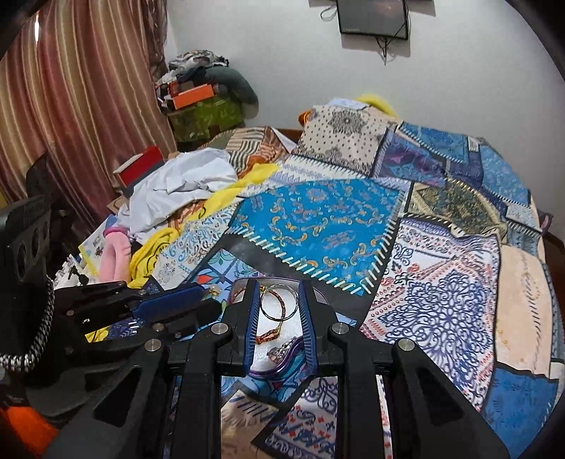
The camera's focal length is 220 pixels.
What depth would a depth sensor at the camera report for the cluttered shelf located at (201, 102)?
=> 48.2 inches
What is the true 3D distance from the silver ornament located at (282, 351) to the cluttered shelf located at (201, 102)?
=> 60.3 inches
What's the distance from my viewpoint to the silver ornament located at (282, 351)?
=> 6.4 inches
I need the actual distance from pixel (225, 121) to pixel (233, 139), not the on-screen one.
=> 23.2 inches
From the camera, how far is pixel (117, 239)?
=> 21.6 inches
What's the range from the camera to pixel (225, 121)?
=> 57.5 inches
